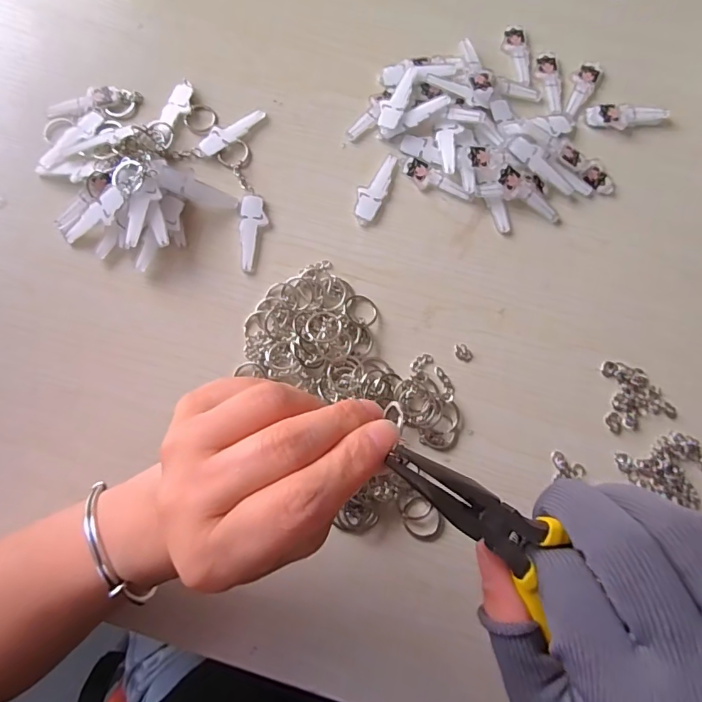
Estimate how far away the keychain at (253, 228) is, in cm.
33.2
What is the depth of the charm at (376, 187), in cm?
34.2
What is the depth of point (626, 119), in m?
0.354
